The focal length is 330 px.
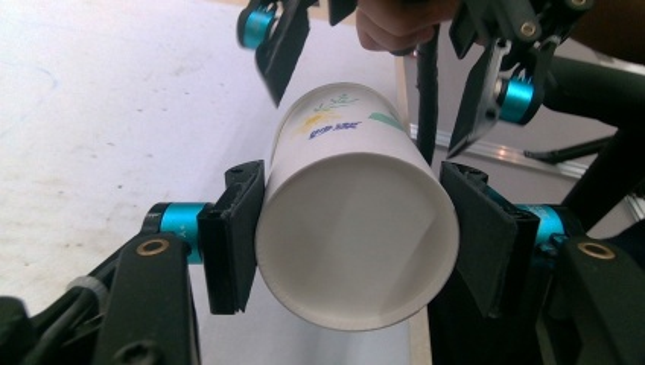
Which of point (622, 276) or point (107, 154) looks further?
point (107, 154)

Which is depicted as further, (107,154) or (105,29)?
(105,29)

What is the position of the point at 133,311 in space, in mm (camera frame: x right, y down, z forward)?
(-30, 21, 52)

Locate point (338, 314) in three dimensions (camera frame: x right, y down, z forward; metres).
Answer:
(0.004, 0.037, 0.092)

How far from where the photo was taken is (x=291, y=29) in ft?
0.419

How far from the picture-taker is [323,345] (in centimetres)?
17.7

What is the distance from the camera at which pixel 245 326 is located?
179 millimetres

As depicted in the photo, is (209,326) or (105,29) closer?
(209,326)

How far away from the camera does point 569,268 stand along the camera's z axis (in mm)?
62

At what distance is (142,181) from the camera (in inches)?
9.09

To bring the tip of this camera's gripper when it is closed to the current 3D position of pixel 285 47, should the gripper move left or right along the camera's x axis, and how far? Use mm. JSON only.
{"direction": "left", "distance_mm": 24}

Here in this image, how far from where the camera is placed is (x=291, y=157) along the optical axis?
9.1 centimetres

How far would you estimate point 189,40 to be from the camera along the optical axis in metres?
0.355

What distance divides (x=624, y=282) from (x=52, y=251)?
0.252 meters

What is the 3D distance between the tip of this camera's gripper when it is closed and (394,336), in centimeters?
11.1

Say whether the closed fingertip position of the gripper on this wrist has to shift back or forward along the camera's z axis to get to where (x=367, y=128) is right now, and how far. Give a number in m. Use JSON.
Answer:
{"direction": "back", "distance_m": 0.022}

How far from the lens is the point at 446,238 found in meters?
0.084

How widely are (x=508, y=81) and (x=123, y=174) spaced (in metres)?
0.239

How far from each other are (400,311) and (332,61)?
0.321 meters

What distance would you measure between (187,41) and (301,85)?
13.8cm

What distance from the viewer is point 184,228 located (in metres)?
0.075

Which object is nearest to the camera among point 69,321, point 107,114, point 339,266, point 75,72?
point 69,321

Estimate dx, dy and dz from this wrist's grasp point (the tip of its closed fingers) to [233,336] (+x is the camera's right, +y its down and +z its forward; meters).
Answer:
(-0.057, 0.075, 0.061)

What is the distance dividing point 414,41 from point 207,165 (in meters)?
0.165

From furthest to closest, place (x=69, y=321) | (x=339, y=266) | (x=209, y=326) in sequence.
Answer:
(x=209, y=326) > (x=339, y=266) > (x=69, y=321)

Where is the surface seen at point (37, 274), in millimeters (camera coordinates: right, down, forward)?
(-159, 52, 183)
